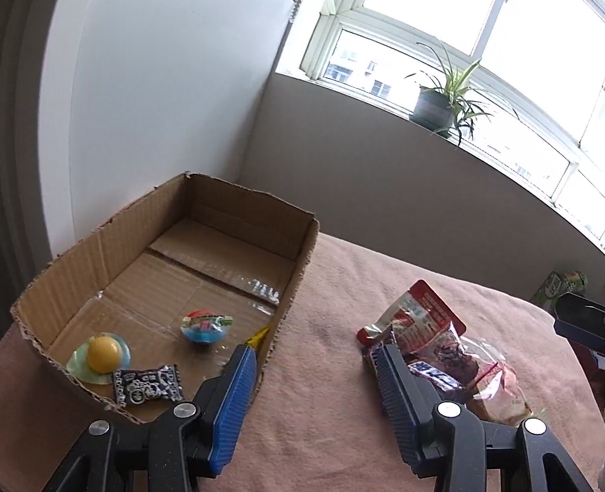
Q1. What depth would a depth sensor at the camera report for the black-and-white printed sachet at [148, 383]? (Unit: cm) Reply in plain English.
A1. Around 17.1 cm.

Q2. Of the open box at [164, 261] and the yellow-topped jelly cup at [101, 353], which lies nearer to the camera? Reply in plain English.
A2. Going with the yellow-topped jelly cup.

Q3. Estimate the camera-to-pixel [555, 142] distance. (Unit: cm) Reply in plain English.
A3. Roughly 122.5 cm.

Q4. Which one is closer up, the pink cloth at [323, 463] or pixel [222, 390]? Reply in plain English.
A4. Going with pixel [222, 390].

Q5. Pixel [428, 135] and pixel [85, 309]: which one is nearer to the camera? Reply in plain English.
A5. The nearer one is pixel [85, 309].

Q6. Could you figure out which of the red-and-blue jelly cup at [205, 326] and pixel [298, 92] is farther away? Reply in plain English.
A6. Pixel [298, 92], I'd say.

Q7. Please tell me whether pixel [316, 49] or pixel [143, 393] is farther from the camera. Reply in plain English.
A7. I think pixel [316, 49].

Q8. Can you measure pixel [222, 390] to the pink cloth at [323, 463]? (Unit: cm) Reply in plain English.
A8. Best guess: 14.6 cm.

